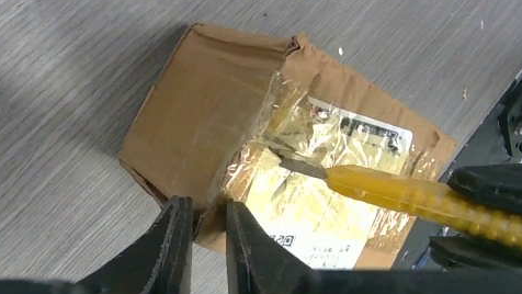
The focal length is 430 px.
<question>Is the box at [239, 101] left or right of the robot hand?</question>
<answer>right</answer>
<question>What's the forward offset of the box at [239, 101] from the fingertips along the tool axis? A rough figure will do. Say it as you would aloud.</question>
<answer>twenty-five millimetres</answer>
